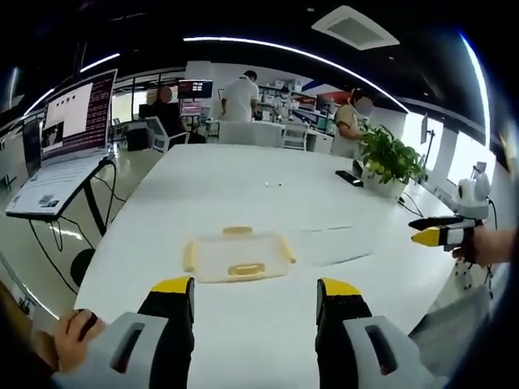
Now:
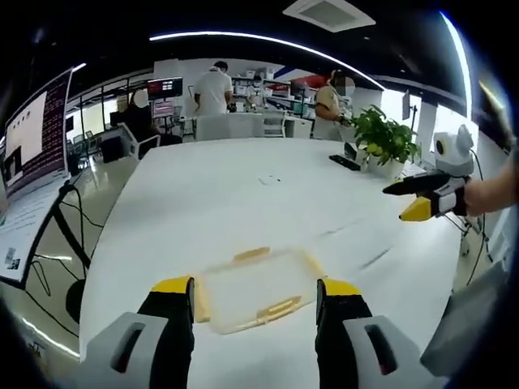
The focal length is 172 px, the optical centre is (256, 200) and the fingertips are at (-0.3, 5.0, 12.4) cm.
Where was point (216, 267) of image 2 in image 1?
[207, 237]
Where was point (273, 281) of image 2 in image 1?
[249, 254]
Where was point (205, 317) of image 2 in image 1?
[191, 266]
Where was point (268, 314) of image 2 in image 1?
[237, 273]
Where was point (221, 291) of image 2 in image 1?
[208, 252]
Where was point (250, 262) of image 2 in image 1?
[234, 238]
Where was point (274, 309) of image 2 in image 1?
[241, 268]
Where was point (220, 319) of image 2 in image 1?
[201, 272]
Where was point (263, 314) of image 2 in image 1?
[232, 270]
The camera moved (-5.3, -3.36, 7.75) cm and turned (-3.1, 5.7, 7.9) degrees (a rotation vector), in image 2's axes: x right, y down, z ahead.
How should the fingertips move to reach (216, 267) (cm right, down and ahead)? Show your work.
Same point in image 1: (207, 237)
Lens distortion: too large to triangulate
Depth ~ 25.3 cm
Right of the camera ~ -6.4 cm
Down from the camera ~ 10.6 cm
Offset = (right, down, depth) - fingertips = (-6.4, 10.6, 25.3) - (-0.3, 5.0, 12.4) = (-6.1, 5.6, 12.9) cm
Between the fingers? no
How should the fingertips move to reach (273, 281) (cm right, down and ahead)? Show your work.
Same point in image 1: (249, 254)
Lens distortion: too large to triangulate
Depth ~ 23.8 cm
Right of the camera ~ 2.6 cm
Down from the camera ~ 12.2 cm
Offset = (right, down, depth) - fingertips = (2.6, 12.2, 23.8) - (-0.3, 5.0, 12.4) = (2.9, 7.2, 11.4) cm
Between the fingers? no
